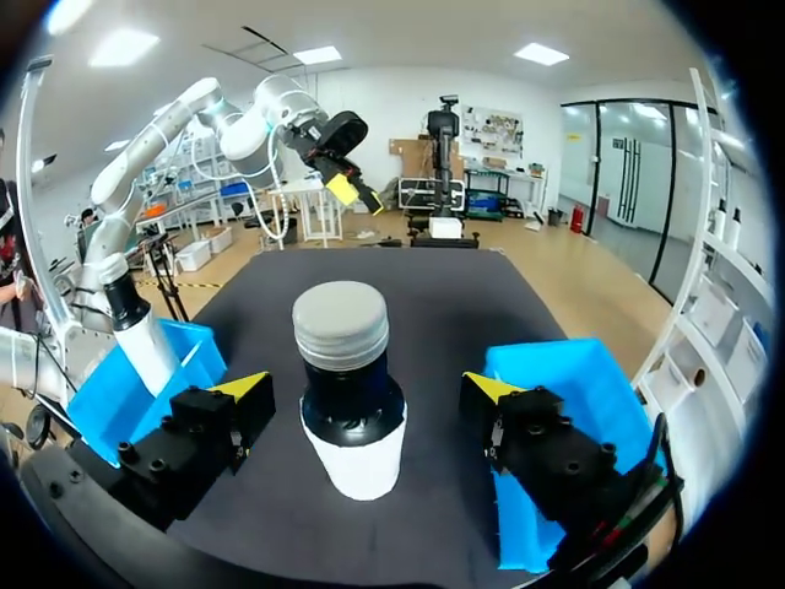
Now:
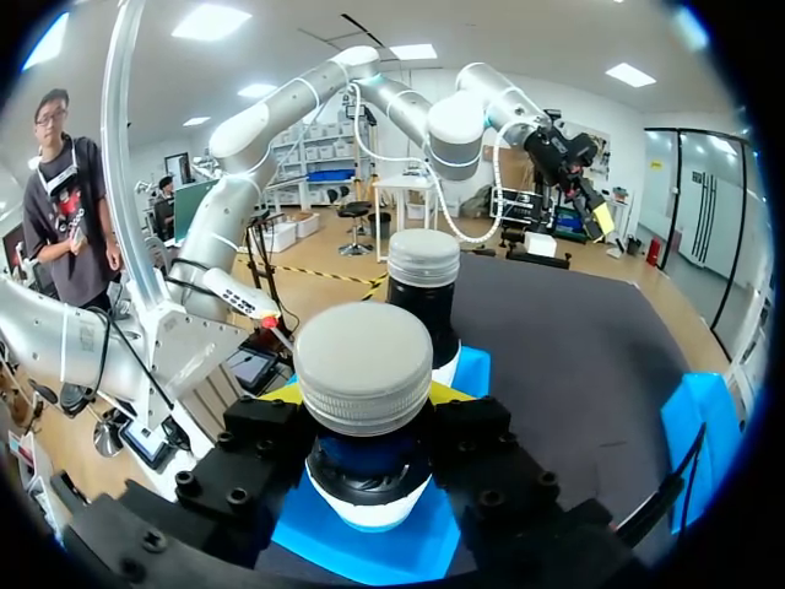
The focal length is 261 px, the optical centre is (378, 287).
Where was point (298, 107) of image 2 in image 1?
[149, 150]
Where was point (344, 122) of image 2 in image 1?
hidden
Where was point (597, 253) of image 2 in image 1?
[515, 228]
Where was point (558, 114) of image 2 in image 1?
[453, 100]
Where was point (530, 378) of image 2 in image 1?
[291, 354]
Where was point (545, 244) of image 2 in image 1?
[449, 227]
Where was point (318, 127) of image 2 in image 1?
hidden
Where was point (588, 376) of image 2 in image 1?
hidden
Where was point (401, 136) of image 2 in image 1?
hidden
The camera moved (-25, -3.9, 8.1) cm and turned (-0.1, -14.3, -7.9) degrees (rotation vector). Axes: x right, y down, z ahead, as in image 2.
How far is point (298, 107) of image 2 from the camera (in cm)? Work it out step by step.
Same point in image 1: (149, 150)
Lens distortion: too large to triangulate
Depth ≈ 44.7 cm
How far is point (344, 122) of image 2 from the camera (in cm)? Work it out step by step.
Same point in image 1: hidden, so can't triangulate
Depth ≈ 361.3 cm
